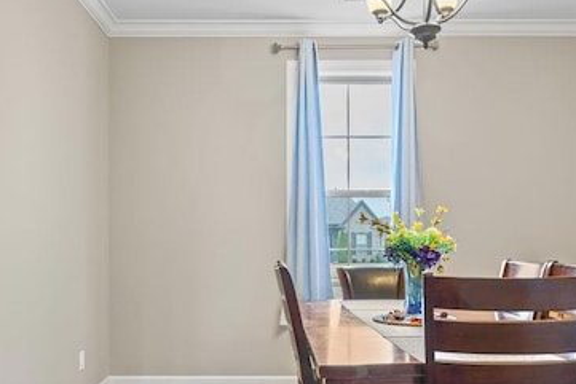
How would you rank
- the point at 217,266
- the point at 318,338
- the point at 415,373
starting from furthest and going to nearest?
the point at 217,266 → the point at 318,338 → the point at 415,373

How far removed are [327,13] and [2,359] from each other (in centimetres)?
309

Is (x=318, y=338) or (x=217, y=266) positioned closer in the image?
(x=318, y=338)

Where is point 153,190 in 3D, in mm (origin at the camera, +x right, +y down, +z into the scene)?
(-1005, -6, 4428)

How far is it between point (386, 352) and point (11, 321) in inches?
73.8

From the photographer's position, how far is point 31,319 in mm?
2945

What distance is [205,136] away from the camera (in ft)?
14.6

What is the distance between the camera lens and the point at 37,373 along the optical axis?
3.01 metres

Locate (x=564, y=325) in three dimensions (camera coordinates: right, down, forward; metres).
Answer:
(0.71, 0.35, 1.50)

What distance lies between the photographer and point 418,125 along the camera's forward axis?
4.51m

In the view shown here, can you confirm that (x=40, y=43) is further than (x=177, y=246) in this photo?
No

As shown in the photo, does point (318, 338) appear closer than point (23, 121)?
Yes

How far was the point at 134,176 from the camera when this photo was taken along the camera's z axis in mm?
4436

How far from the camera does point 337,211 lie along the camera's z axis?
15.0ft

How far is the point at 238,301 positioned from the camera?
4362mm

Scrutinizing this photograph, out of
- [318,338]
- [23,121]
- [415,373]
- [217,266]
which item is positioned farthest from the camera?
[217,266]

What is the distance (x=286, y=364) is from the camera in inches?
170

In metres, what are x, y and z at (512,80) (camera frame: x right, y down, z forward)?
(1.68, -0.82, 4.54)

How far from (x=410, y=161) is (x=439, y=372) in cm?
295

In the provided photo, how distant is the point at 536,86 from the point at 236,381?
3.14 m

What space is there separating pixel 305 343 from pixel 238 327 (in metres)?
2.51

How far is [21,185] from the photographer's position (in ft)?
9.47

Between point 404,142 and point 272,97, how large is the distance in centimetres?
103
